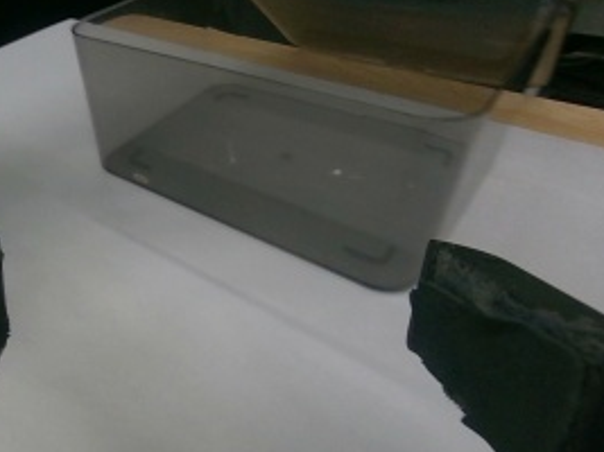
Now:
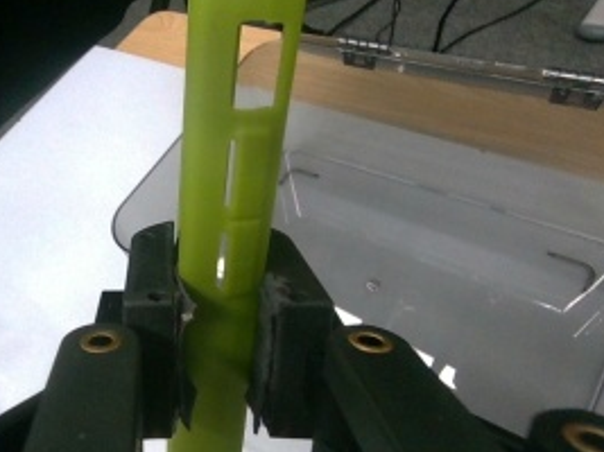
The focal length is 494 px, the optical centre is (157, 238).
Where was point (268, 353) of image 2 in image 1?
on the gripper
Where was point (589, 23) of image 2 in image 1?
hidden
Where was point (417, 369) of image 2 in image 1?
on the gripper
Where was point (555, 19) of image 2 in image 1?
hidden
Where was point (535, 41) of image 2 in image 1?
hidden
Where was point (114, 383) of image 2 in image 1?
on the gripper
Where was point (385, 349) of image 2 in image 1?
on the gripper
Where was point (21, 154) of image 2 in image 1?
out of view
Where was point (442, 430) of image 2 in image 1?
on the gripper
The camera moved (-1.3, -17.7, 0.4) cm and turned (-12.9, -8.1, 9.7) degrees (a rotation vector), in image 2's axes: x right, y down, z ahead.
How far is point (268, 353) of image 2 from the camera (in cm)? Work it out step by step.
Match in image 1: it moves with the camera, so can't triangulate
Depth by eye: about 8.0 cm
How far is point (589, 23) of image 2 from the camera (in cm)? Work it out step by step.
Match in image 1: hidden, so can't triangulate
Depth by eye: about 113.4 cm
